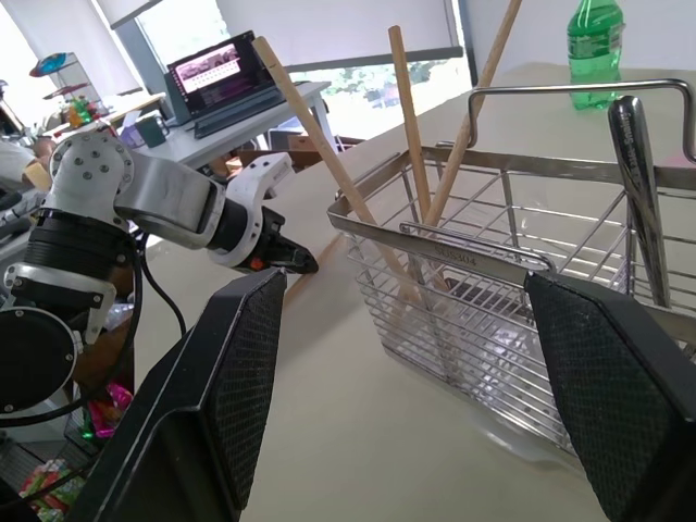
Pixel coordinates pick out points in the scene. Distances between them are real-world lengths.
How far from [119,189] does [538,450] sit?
0.32m

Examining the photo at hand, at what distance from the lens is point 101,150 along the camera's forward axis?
29.9cm

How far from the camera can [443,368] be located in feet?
0.98

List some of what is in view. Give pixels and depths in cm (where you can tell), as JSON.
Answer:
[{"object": "silver wire basket", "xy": [511, 327]}, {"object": "laptop screen", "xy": [214, 73]}, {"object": "green plastic bottle", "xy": [595, 49], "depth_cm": 55.0}]

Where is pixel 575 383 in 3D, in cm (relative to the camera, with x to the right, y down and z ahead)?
(4.3, 2.3, 7.8)

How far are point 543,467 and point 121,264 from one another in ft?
1.00

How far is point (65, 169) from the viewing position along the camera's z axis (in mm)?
291

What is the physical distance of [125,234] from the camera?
315mm

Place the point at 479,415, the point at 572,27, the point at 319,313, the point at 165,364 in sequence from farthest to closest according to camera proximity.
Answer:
the point at 572,27 → the point at 319,313 → the point at 479,415 → the point at 165,364

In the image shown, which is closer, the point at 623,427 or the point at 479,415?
the point at 623,427

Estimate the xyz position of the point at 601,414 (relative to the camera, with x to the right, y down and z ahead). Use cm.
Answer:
(4.3, 2.6, 7.0)

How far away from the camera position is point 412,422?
0.28 metres

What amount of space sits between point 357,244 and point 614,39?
0.51 meters

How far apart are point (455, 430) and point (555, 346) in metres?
0.20

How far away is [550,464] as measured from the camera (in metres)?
0.23

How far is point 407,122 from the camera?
0.26m

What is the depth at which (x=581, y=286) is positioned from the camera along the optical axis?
8.2 centimetres

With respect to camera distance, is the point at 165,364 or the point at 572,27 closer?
the point at 165,364
